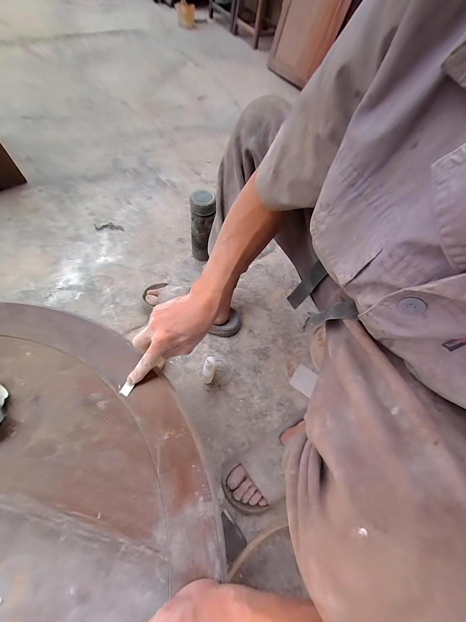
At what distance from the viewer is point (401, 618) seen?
11.2 cm

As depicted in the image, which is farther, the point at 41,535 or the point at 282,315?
the point at 282,315

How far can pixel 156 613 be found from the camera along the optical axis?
0.835 feet

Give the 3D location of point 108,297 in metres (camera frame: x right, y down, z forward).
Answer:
(-0.372, -0.039, 0.712)

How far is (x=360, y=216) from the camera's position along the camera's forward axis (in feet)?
0.719

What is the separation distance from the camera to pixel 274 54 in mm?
1626

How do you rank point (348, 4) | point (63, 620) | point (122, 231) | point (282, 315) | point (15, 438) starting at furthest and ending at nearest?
point (348, 4)
point (122, 231)
point (282, 315)
point (15, 438)
point (63, 620)

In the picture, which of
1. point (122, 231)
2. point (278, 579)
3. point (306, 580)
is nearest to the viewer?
point (306, 580)

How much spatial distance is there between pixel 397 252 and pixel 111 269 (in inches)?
30.65

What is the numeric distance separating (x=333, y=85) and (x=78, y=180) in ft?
3.829

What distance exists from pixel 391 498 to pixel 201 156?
4.267 feet

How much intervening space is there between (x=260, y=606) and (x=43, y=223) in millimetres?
1099

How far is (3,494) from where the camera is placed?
298mm

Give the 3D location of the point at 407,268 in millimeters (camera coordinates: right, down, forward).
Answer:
(133, -32, 181)

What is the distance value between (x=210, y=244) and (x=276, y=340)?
32.8cm

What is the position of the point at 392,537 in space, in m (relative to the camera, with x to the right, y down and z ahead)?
(0.083, 0.118, 0.124)

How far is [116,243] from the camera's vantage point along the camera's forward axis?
0.821m

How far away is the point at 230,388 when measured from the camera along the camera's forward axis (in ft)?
2.011

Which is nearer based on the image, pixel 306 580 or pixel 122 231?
pixel 306 580

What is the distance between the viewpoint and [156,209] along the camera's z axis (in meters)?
0.929

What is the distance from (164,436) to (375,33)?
463mm

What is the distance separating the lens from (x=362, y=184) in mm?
203
